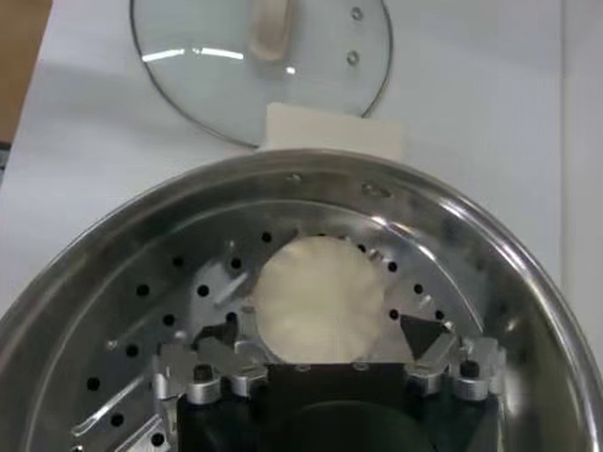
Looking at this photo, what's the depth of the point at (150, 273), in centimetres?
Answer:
I'd say 23.0 cm.
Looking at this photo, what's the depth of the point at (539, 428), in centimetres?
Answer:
I'd say 21.8 cm.
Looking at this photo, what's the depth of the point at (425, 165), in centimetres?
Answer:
I'd say 45.7 cm.
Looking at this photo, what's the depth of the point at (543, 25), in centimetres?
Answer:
I'd say 53.5 cm.
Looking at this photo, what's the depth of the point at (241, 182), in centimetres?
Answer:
I'd say 19.6 cm.
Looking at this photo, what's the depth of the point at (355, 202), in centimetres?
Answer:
I'd say 23.4 cm.
